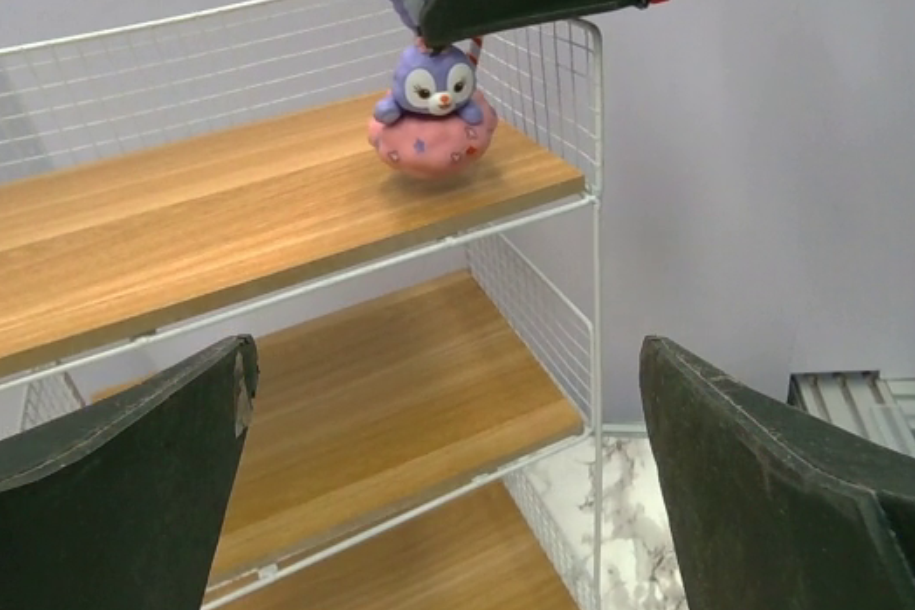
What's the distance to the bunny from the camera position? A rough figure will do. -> 27 cm
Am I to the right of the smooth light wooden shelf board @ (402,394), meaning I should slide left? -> Yes
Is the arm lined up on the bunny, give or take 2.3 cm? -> No
